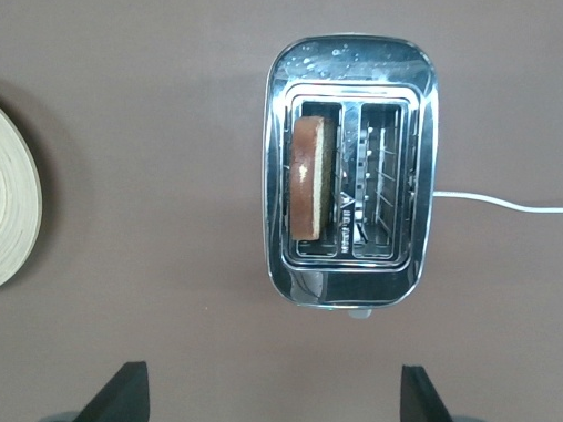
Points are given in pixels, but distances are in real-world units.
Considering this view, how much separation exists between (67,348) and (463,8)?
2.338 ft

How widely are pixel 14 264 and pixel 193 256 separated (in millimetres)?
233

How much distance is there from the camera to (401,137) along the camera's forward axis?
0.38m

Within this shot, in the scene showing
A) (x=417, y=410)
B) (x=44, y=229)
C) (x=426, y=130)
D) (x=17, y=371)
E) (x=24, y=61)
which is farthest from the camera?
(x=17, y=371)

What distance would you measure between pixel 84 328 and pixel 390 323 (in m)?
0.44

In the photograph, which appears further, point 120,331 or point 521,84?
point 120,331

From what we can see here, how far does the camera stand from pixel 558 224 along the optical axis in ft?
1.82

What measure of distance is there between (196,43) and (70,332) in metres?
0.45

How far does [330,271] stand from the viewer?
400 mm

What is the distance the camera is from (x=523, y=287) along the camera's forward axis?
0.57 meters

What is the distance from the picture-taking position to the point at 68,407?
657mm

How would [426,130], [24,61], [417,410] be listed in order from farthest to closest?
1. [24,61]
2. [426,130]
3. [417,410]

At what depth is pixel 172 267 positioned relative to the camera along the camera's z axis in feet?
1.98

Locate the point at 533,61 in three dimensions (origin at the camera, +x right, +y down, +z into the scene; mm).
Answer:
(317, -188, 520)

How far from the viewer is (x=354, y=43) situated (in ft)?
1.19

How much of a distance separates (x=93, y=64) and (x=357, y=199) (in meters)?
0.39

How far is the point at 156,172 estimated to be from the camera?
0.58 metres

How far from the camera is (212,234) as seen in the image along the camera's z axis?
23.28 inches

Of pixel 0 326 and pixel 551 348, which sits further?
pixel 0 326

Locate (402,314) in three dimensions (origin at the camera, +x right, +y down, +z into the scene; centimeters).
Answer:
(17.1, 14.6, 59.3)

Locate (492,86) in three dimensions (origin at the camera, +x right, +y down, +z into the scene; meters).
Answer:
(0.268, -0.158, 0.529)

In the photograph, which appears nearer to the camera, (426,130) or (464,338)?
(426,130)

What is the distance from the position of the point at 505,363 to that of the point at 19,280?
70.9cm
